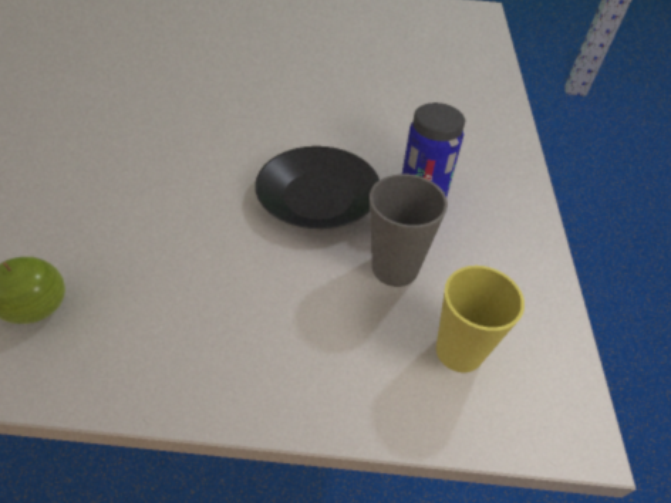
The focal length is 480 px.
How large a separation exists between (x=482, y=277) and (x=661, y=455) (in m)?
1.218

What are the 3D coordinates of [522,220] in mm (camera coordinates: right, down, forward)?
(243, -40, 612)

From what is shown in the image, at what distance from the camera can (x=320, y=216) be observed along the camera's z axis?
59.9cm

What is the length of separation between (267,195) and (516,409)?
1.229 ft

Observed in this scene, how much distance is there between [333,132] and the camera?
724 mm

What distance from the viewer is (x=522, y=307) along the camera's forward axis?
0.404 meters

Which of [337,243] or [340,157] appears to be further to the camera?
[340,157]

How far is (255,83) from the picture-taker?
0.808m

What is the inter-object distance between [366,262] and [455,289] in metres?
0.139

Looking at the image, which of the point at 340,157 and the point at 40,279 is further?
the point at 340,157

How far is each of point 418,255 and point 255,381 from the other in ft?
0.668

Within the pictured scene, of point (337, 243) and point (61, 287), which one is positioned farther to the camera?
point (337, 243)

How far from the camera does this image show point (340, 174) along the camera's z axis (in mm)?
651

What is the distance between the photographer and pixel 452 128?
0.526 metres

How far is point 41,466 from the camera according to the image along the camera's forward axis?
3.947 ft

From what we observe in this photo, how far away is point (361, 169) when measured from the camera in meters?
0.642

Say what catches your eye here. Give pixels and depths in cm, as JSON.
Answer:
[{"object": "cup", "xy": [479, 306], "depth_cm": 46.3}, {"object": "plate", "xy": [316, 186], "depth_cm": 63.6}, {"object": "jar", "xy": [434, 144], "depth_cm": 53.6}]

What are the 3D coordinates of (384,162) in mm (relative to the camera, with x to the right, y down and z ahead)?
(70, -126, 681)
